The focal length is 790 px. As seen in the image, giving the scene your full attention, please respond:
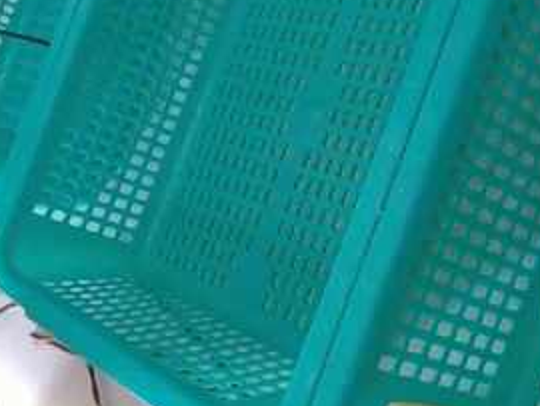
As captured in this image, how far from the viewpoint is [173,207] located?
0.549 metres

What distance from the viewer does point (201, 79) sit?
552 millimetres

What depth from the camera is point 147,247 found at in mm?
550

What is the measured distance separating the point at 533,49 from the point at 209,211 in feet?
0.803

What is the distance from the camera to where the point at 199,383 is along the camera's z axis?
0.387 meters

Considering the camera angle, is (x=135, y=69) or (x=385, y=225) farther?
(x=135, y=69)

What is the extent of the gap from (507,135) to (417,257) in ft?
0.231

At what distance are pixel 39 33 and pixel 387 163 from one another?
18.51 inches

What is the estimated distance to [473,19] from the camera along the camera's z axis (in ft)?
1.088

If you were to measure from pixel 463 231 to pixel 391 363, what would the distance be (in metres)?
0.065

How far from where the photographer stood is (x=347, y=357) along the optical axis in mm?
329

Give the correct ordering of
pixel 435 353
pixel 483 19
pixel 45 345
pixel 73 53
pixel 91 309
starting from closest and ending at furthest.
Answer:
pixel 483 19 < pixel 435 353 < pixel 91 309 < pixel 73 53 < pixel 45 345

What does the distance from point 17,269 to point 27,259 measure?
0.011 metres

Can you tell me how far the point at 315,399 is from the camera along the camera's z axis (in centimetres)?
33.2

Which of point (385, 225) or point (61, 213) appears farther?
point (61, 213)

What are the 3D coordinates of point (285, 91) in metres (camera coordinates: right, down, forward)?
(0.009, -0.073, 0.514)

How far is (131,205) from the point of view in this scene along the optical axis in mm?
543

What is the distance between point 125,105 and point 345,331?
263mm

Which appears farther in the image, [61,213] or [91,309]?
[61,213]

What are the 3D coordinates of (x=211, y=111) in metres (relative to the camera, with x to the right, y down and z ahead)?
(-0.042, -0.065, 0.549)

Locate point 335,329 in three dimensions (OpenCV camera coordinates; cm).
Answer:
(2.6, 5.2, 33.5)

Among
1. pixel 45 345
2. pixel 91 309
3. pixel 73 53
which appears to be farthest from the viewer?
pixel 45 345

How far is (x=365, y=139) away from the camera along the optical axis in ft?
1.539
